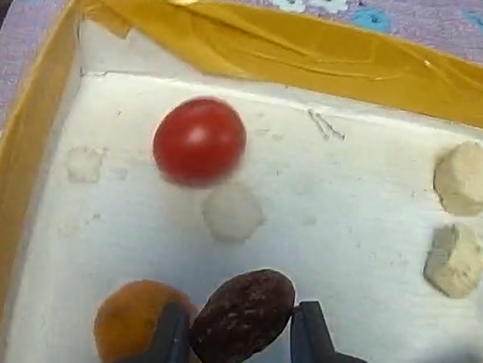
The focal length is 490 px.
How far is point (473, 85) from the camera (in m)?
0.19
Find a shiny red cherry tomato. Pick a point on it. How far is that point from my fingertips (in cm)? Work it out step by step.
Where the fingertips would meet: pixel (236, 317), depth ≈ 13.1 cm
Shiny red cherry tomato: pixel (198, 141), depth ≈ 16.1 cm
Ahead = object depth − fingertip depth = 16.1 − 13.1 = 3.0 cm
Right of the fingertips ≈ -1.2 cm
Down from the fingertips ≈ -5.1 cm
Total distance = √(ahead² + right² + down²) = √(3.0² + (-1.2)² + (-5.1)²) = 6.0 cm
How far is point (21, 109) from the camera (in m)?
0.14
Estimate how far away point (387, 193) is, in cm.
19.4
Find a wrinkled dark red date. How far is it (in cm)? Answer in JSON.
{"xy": [244, 319], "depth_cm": 11.3}
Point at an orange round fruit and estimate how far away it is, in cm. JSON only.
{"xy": [128, 319], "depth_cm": 12.6}
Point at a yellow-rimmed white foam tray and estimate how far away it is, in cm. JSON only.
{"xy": [9, 191], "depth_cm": 13.4}
